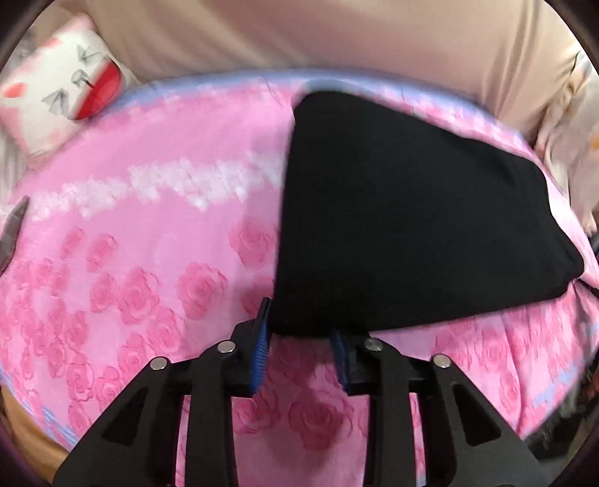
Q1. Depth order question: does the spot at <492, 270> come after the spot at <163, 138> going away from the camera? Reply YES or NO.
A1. NO

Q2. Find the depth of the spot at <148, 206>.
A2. roughly 6.9 inches

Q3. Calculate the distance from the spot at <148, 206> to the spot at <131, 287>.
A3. roughly 3.2 inches

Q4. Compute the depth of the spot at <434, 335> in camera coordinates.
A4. roughly 4.7 inches

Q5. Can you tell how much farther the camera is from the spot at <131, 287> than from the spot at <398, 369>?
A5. roughly 2.6 inches

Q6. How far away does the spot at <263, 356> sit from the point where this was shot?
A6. roughly 3.5 inches

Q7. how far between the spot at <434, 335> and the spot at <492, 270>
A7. roughly 2.9 inches

